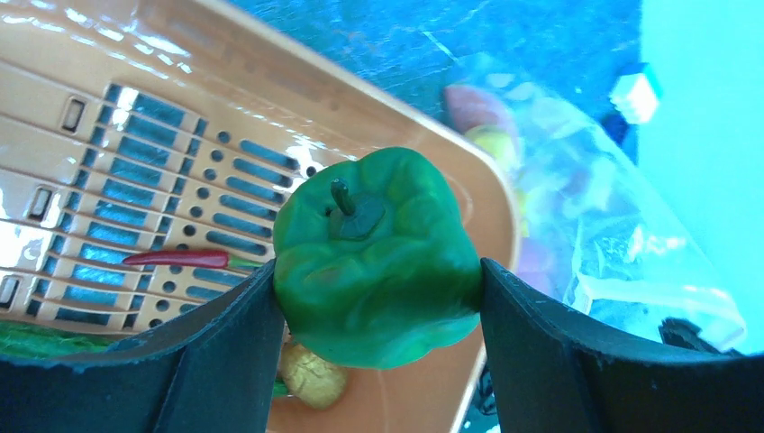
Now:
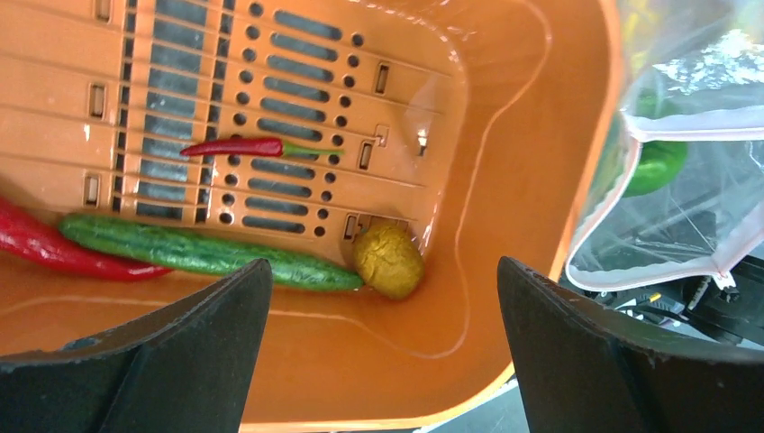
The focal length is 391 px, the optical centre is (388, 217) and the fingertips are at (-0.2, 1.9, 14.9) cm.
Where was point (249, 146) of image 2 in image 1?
[196, 258]
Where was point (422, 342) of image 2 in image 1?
out of view
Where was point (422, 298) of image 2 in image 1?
[342, 409]
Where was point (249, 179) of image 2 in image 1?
[188, 286]
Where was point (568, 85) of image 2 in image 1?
[485, 243]
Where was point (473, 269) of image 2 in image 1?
[393, 387]
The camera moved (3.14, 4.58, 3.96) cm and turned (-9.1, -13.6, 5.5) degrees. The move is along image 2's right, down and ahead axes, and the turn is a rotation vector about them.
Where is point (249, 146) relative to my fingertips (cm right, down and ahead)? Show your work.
In image 1: (196, 258)
Lens distortion: small
Corrected for the turn = (196, 258) rotated by (9.1, 13.6, -5.5) degrees = (303, 207)
Shift in y = 207 - 146 = 61 px
Pixels from centre = 207 - 217 = -10 px
Depth = (focal length * move down - pixels from centre * move ahead) / shift = (391 * 4.58 - (-10) * 3.96) / 61 = (1790.78 - (-39.6)) / 61 = 1830.38 / 61 = 30.0 cm
Right of the camera = (x - centre x) * depth / focal length = (249 - 388) * 30.0 / 391 = -10.7 cm
Down from the camera = (y - centre y) * depth / focal length = (146 - 217) * 30.0 / 391 = -5.4 cm
From the fingertips = (right, down, depth) - fingertips = (-10.7, -5.4, 30.0) - (-0.2, 1.9, 14.9) = (-10.5, -7.3, 15.1) cm
Between the fingers? no
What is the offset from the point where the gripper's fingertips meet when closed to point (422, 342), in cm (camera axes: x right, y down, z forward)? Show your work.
In image 1: out of view, so can't triangulate
Estimated depth: about 28.8 cm
Right of the camera = (x - centre x) * depth / focal length = (422 - 388) * 28.8 / 391 = 2.5 cm
Down from the camera = (y - centre y) * depth / focal length = (342 - 217) * 28.8 / 391 = 9.2 cm
From the fingertips = (right, down, depth) - fingertips = (2.5, 9.2, 28.8) - (-0.2, 1.9, 14.9) = (2.7, 7.3, 13.9) cm
Between the fingers? no
